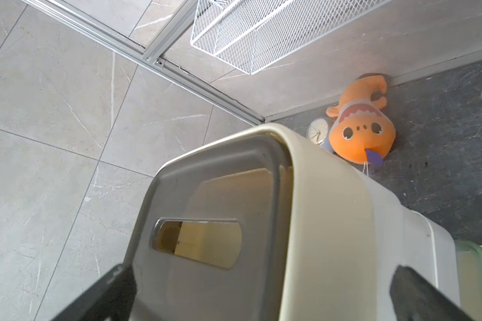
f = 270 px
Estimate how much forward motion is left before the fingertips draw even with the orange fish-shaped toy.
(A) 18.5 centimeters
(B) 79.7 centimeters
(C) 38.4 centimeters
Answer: C
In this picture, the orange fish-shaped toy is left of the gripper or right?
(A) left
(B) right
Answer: B
